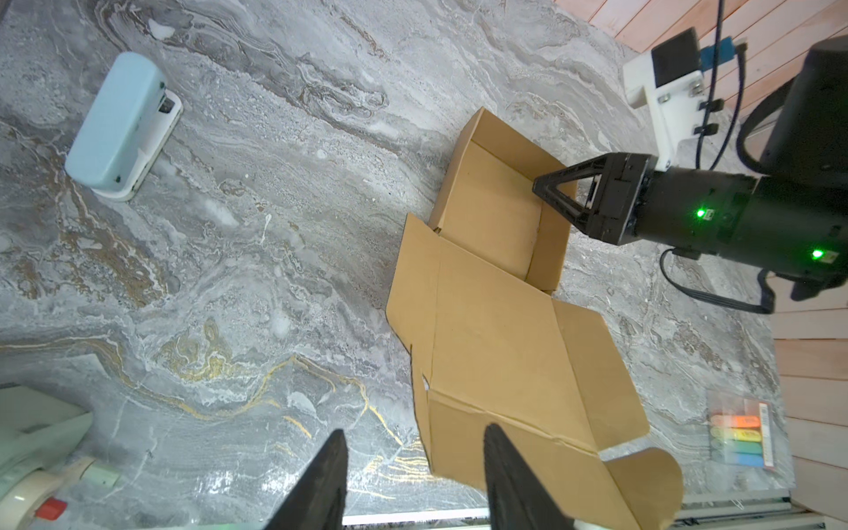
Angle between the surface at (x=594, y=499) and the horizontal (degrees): 52
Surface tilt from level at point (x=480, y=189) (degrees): 2
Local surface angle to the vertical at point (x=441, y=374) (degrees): 59
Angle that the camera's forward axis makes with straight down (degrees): 24
